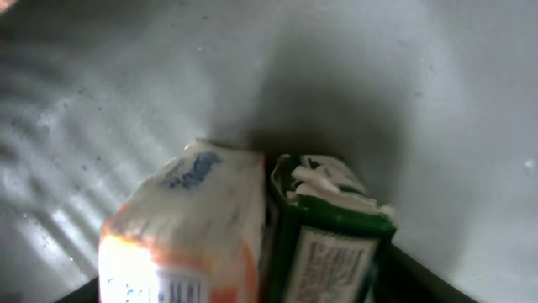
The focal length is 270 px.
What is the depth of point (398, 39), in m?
0.081
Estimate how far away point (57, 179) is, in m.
0.097
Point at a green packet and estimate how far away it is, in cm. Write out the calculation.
Location: (334, 227)
Edges: (275, 228), (393, 235)
Size in pixels = sqrt((393 - 275)^2 + (235 - 228)^2) = 118 px
Actual size: about 2.7 cm
Distance = focal length * actual size / size in pixels = 270 * 2.7 / 118 = 6.2 cm
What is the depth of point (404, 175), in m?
0.092
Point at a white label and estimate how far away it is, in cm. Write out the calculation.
Location: (333, 255)
Edges: (294, 264), (364, 277)
Size in pixels = sqrt((364 - 294)^2 + (277 - 264)^2) = 71 px
Actual size: about 1.7 cm
Distance = focal length * actual size / size in pixels = 270 * 1.7 / 71 = 6.5 cm
